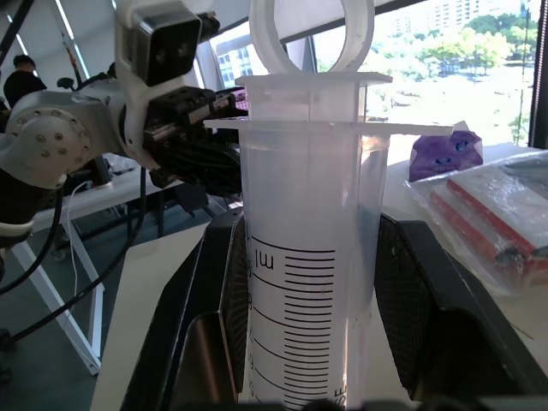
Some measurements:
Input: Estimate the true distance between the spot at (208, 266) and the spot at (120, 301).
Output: 0.422 m
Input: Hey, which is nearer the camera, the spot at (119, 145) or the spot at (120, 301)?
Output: the spot at (119, 145)
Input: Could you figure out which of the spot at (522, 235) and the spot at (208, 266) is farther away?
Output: the spot at (522, 235)
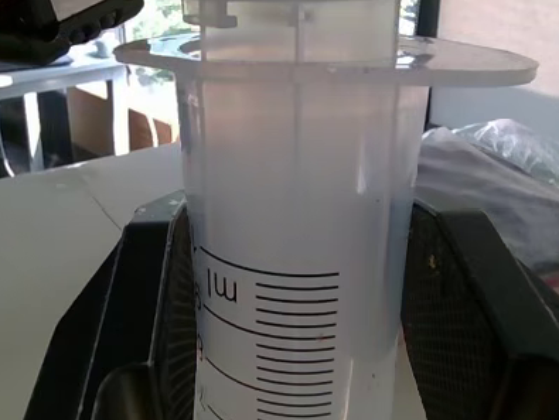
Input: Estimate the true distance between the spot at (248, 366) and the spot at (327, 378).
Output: 0.012 m
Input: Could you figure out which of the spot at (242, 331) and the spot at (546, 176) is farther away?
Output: the spot at (546, 176)
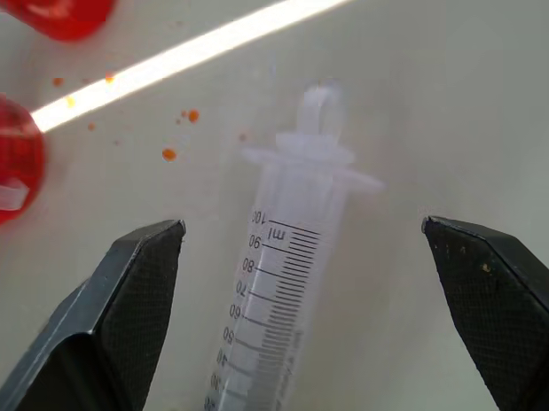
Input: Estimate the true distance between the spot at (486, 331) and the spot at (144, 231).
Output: 0.080 m
